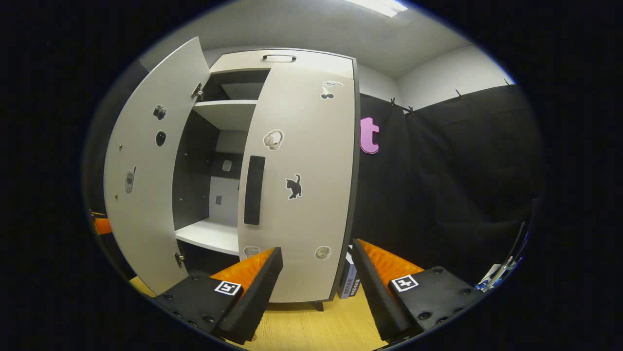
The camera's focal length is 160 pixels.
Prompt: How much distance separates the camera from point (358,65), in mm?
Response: 1658

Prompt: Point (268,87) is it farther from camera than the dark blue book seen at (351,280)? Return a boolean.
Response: false

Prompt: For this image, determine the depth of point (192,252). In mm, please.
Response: 403

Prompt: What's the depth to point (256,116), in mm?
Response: 318

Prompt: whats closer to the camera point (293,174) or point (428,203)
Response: point (293,174)

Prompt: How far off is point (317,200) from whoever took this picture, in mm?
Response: 342

